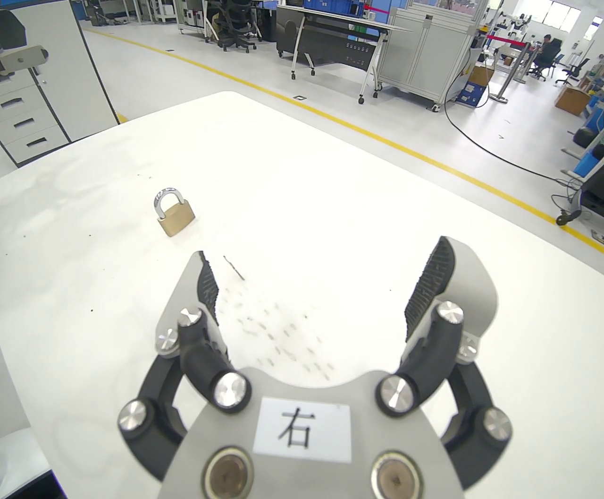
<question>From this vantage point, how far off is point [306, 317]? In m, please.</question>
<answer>0.243</answer>
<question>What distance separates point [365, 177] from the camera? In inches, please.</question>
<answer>16.1</answer>
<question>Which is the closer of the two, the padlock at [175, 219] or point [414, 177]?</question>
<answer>padlock at [175, 219]</answer>
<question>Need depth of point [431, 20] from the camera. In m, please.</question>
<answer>2.162</answer>
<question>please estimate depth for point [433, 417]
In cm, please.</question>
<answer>19.0</answer>
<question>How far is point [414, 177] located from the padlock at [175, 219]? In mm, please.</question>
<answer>408</answer>
